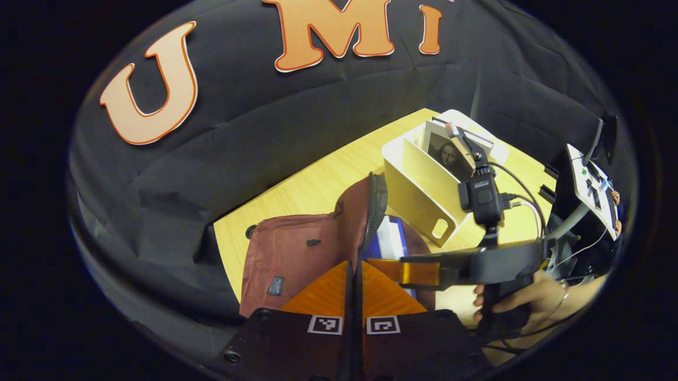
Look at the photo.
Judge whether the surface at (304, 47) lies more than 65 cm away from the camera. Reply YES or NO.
NO.
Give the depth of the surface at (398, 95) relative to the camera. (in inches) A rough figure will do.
25 in.
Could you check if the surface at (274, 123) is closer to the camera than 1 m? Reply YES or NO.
YES.
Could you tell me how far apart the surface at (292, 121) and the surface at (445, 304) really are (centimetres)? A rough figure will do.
65 cm.
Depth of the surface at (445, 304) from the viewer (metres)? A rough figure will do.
0.30 m.
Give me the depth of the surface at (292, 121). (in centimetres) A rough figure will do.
48 cm.
